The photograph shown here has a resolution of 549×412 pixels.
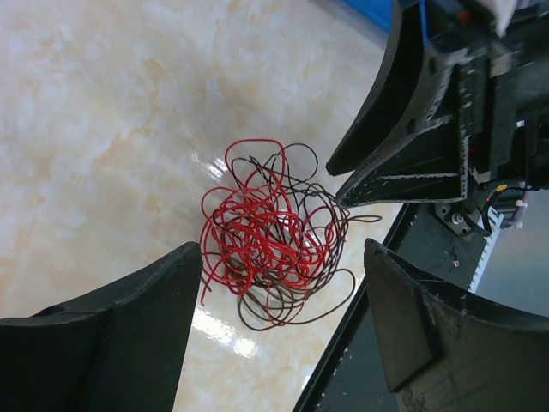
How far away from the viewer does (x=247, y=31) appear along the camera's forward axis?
31.5 cm

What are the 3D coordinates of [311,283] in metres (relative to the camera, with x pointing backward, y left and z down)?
(-0.313, -0.031, 0.072)

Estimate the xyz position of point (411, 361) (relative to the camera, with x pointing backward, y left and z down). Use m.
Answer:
(-0.093, -0.037, 0.043)

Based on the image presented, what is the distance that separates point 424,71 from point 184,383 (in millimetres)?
275

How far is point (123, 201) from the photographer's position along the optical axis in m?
0.260

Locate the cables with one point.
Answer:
(270, 236)

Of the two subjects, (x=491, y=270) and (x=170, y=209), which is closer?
(x=170, y=209)

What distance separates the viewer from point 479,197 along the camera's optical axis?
1.358ft

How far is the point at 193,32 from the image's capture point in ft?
0.961

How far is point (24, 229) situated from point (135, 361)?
0.206 m

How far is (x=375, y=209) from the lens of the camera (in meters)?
0.360

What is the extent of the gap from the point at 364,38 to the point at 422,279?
35.0cm

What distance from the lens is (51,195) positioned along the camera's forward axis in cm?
24.0

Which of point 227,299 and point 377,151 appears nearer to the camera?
point 377,151

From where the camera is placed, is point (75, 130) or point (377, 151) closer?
point (377, 151)

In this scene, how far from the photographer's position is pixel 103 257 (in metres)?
0.250

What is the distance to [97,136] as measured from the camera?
255 millimetres

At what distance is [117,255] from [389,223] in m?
0.269
